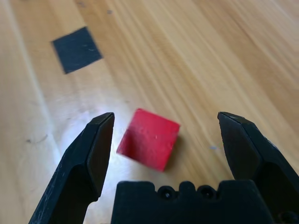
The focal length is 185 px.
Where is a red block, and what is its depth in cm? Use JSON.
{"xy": [148, 138], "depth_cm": 14.1}
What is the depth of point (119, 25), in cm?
22.7
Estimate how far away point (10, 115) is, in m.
0.193
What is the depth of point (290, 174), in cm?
7.0
